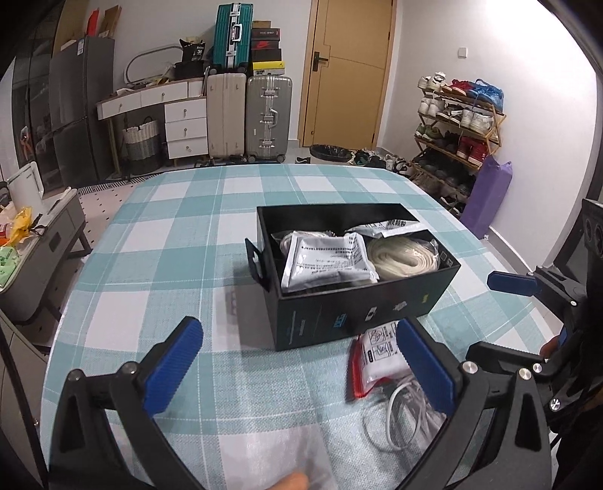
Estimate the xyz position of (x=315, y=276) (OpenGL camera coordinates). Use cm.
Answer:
(1.2, -2.2, -19.4)

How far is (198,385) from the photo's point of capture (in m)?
0.150

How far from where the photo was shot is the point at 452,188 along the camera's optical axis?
50.58 inches

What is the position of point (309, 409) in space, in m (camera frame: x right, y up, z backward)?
(0.007, -0.121, -0.147)

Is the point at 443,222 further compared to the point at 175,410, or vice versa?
the point at 443,222

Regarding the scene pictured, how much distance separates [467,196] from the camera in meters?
1.167

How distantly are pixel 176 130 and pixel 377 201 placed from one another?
1721 mm

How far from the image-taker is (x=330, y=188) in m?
0.457

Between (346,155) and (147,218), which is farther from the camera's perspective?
(346,155)

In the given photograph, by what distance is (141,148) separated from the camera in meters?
1.409

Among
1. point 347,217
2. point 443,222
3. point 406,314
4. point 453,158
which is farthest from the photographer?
point 453,158

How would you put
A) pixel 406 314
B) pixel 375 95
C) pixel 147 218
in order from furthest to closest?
pixel 375 95
pixel 147 218
pixel 406 314

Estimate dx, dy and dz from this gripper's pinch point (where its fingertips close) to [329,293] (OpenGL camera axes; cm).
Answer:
(1.9, 0.7, -1.8)

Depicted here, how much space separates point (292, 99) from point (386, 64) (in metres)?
1.135

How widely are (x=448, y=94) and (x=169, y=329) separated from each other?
1825mm

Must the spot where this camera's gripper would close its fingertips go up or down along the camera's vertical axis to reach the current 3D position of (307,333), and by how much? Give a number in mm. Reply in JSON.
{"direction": "down", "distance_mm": 30}

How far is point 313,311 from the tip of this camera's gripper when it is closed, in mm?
28

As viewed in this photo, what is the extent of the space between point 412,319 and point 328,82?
2.444 meters

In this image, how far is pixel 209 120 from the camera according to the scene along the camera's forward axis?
1467 mm

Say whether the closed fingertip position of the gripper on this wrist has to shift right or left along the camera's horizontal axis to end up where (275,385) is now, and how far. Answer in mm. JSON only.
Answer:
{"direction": "left", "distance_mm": 19}

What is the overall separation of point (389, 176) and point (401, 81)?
7.006 ft

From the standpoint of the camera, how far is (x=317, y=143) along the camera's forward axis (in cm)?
228.3

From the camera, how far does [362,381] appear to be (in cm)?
15.3

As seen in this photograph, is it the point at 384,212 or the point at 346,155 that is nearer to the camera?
the point at 384,212

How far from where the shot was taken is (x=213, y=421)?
0.422 ft

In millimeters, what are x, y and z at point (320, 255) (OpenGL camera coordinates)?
(19, -5, -215)

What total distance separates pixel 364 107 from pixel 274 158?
4.048ft
